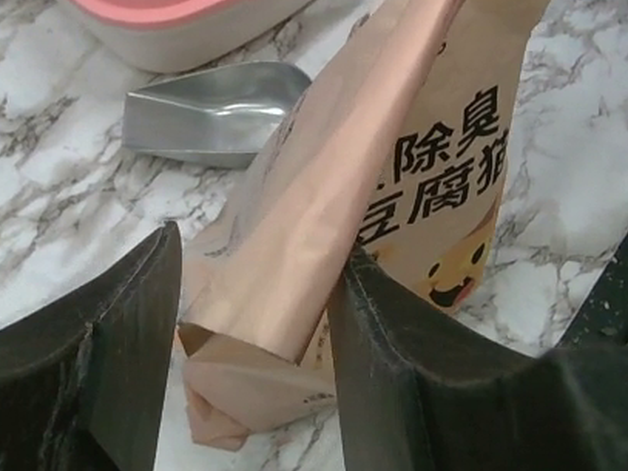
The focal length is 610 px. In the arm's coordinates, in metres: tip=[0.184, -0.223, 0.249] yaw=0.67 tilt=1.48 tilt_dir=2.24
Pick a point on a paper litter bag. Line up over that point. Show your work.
Paper litter bag: at (337, 186)
Spot straight below the gripper: (269, 432)
Offset right in the picture ≈ 0.019 m
Offset up in the picture ≈ -0.002 m
Picture right, in the arm's axes = (cos(yaw), sin(yaw)) = (cos(0.67), sin(0.67)) = (0.784, 0.621)
Picture up, in the arm's axes = (-sin(yaw), cos(yaw)) = (-0.621, 0.784)
Move = offset right × picture right + offset up × picture up = 0.019 × (0.784, 0.621) + (-0.002) × (-0.621, 0.784) = (0.016, 0.010) m
Goal = tip + move = (0.184, -0.223) + (0.016, 0.010) = (0.200, -0.213) m
Distance to move = √(0.016² + 0.010²) = 0.019 m
Lined up already (within 0.02 m)? 0.019 < 0.02, so yes
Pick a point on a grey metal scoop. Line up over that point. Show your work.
Grey metal scoop: at (209, 116)
Spot straight below the gripper: (269, 432)
Offset right in the picture ≈ -0.048 m
Offset up in the picture ≈ 0.226 m
Picture right, in the arm's axes = (cos(yaw), sin(yaw)) = (cos(0.67), sin(0.67)) = (0.784, 0.621)
Picture up, in the arm's axes = (-sin(yaw), cos(yaw)) = (-0.621, 0.784)
Move = offset right × picture right + offset up × picture up = -0.048 × (0.784, 0.621) + 0.226 × (-0.621, 0.784) = (-0.178, 0.147) m
Goal = tip + move = (0.184, -0.223) + (-0.178, 0.147) = (0.006, -0.076) m
Distance to move = √((-0.178)² + 0.147²) = 0.231 m
Lined up already (within 0.02 m)? 0.231 ≥ 0.02, so no
